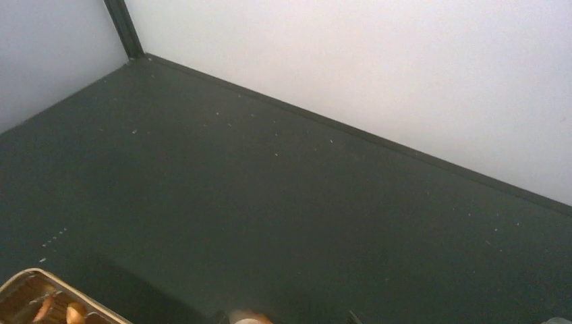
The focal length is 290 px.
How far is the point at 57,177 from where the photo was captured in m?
0.428

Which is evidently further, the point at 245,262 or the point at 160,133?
the point at 160,133

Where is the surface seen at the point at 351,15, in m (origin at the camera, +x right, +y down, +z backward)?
(0.091, -0.196, -0.388)

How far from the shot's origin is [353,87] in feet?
1.501

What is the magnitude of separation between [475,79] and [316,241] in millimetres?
281

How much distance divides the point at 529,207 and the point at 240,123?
0.438 m

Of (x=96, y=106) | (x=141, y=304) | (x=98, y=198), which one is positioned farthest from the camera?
(x=96, y=106)

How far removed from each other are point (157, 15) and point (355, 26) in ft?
1.385

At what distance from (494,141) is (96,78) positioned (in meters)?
0.784

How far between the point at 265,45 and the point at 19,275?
1.437ft

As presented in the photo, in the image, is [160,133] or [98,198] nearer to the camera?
[98,198]

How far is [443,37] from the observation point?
346mm

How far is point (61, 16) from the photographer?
1.845 feet

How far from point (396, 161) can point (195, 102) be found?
36.8 centimetres

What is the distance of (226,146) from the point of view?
0.467m

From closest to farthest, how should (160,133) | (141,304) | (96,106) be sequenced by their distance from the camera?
(141,304)
(160,133)
(96,106)

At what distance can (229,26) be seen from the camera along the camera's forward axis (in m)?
0.510

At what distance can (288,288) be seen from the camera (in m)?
0.321

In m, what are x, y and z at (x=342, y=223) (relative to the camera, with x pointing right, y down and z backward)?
(0.076, 0.078, -0.373)

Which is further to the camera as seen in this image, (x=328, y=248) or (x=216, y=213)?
(x=216, y=213)

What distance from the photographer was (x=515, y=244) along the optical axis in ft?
1.158

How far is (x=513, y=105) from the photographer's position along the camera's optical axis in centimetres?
35.5

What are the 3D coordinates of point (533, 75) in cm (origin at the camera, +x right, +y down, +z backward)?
(28.2, -9.8, -32.4)
